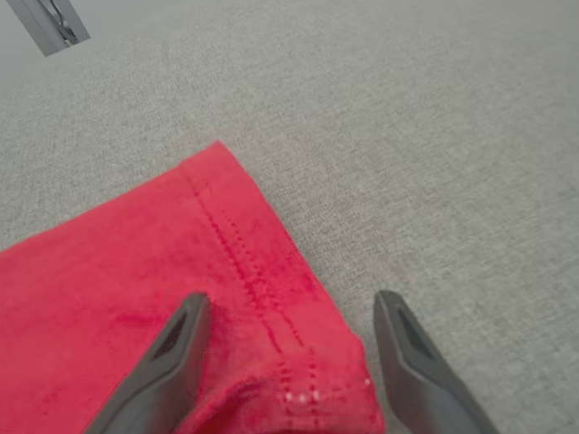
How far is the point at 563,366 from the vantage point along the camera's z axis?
95 millimetres

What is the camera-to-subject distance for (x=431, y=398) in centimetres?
7.1

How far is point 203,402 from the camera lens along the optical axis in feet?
0.283

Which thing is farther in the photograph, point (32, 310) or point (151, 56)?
point (151, 56)

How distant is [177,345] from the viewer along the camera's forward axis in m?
0.083

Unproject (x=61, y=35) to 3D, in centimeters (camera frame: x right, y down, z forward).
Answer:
(-32.8, -26.0, 60.9)

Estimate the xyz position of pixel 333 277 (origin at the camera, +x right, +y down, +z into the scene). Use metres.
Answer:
(0.013, 0.018, 0.119)

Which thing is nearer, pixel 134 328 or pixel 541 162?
pixel 134 328

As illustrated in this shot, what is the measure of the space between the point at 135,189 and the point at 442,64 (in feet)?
0.455

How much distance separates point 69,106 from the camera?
227 mm

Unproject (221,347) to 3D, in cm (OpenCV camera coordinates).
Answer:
(-1.8, 3.3, 10.1)

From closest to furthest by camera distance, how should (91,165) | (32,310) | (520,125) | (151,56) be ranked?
(32,310)
(520,125)
(91,165)
(151,56)

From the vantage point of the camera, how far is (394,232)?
0.414ft

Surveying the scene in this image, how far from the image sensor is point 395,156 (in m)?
0.149

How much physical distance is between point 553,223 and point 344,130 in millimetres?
79

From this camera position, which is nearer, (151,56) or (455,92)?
(455,92)

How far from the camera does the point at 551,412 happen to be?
0.292 ft

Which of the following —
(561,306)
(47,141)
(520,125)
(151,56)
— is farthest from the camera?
(151,56)

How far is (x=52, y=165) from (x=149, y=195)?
0.223ft

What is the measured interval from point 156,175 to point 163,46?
133 millimetres

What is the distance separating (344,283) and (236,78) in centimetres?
13.1

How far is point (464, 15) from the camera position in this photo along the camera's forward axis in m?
0.215

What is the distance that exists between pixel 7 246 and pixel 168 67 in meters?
0.130
